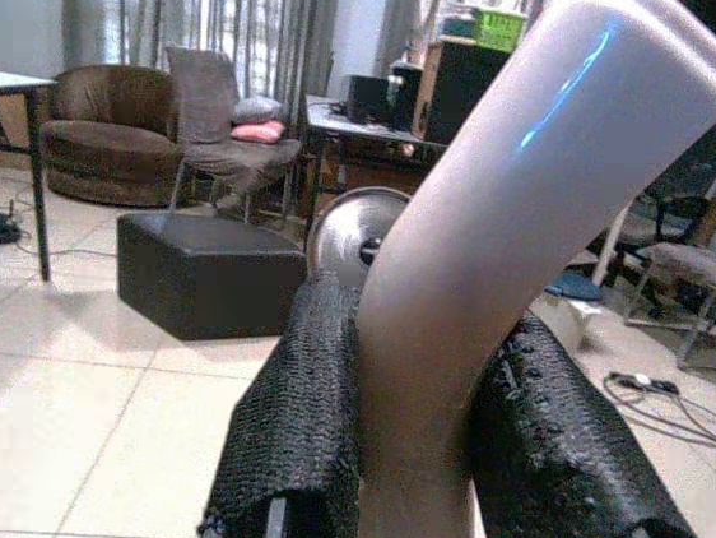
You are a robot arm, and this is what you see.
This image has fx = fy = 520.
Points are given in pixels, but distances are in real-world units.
Question: Please determine how far apart point (452, 149) and point (524, 214) are.
Answer: 0.015 m

Question: Checking: how far is point (475, 126) from point (107, 427)?
Answer: 1.268 m

Question: how far is it point (677, 145) to point (138, 534)
Answer: 1.085 m

Question: Checking: how far is point (470, 184) from my camera right now?
Answer: 0.068 m

Question: How much distance separates the camera from point (452, 149)?
Answer: 0.074 m

